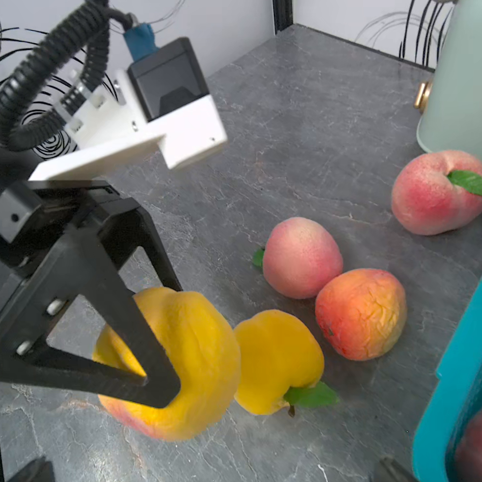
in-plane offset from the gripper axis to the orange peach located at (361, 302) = 11 cm right and 6 cm down
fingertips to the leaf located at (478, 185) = 32 cm
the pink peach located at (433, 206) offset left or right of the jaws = 20 cm right
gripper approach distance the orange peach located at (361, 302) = 15 cm
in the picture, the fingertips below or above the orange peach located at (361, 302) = below
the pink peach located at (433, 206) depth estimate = 30 cm
